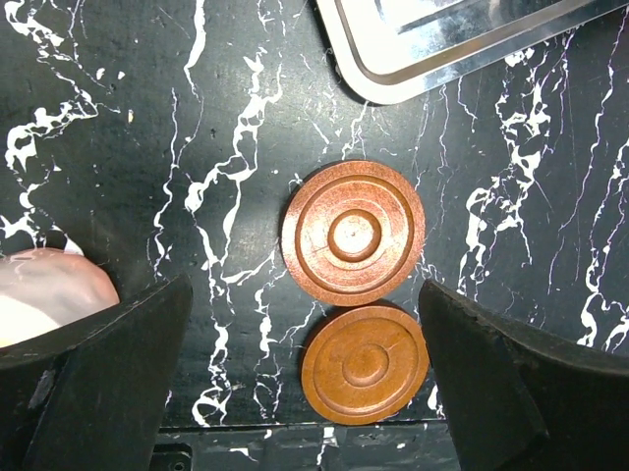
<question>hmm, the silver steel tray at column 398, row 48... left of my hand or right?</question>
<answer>right</answer>
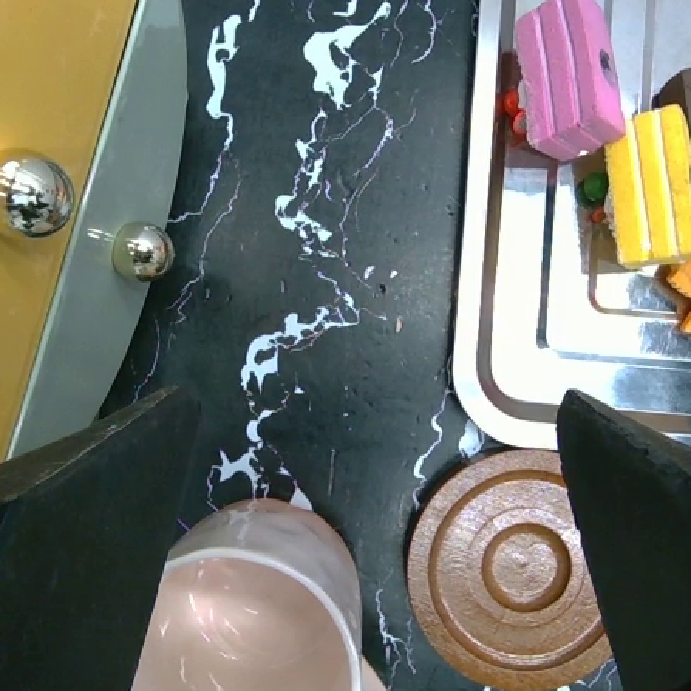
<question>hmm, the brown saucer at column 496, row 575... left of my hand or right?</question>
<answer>right</answer>
